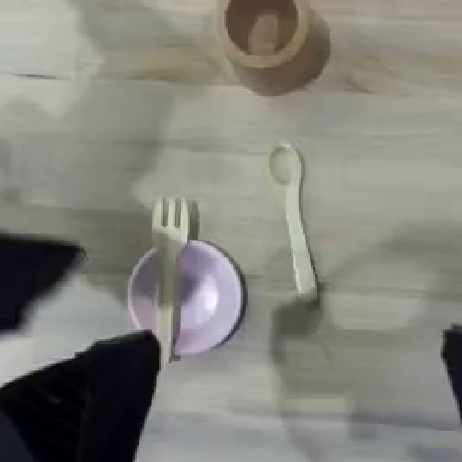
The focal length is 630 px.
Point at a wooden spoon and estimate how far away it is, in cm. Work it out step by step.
Pixel: (293, 218)
Edge pixels: (283, 142), (303, 300)
Apparent size = √((303 - 283)² + (300 - 142)²) = 159 px
Actual size ≈ 10.9 cm
Depth = focal length · actual size / apparent size = 630 · 10.9 / 159 = 43.2 cm
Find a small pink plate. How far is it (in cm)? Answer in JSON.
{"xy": [204, 295], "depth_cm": 43.3}
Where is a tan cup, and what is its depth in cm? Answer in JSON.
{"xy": [262, 40], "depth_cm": 41.2}
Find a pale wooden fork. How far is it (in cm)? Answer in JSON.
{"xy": [166, 272], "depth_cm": 42.4}
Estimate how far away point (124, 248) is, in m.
0.442
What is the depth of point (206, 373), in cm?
44.1
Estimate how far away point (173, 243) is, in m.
0.422
